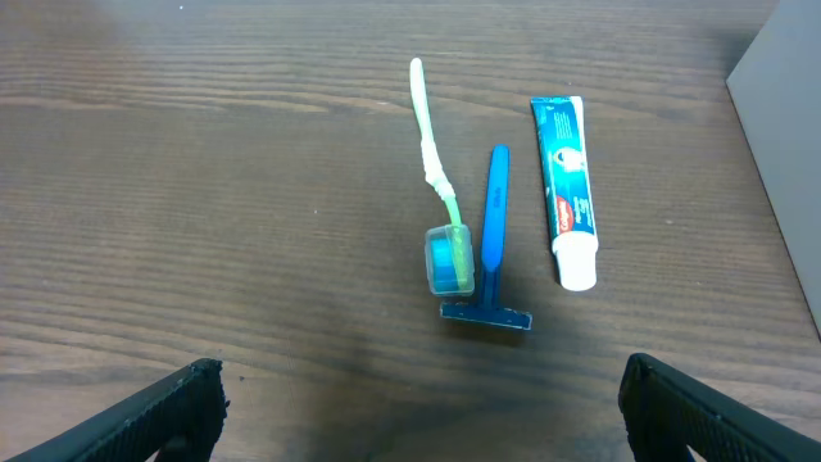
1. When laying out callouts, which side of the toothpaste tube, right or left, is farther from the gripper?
Right.
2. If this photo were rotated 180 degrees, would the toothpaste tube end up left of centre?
Yes.
